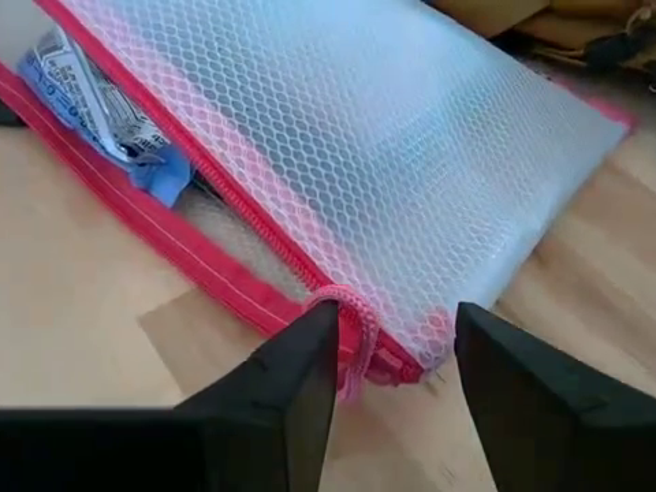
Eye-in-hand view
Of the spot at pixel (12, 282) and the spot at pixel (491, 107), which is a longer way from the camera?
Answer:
The spot at pixel (491, 107)
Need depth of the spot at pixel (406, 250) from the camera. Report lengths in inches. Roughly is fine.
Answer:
6 in
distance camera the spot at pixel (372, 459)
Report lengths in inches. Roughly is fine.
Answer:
5 in
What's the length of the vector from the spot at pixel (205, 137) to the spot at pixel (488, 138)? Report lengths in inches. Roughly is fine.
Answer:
4 in
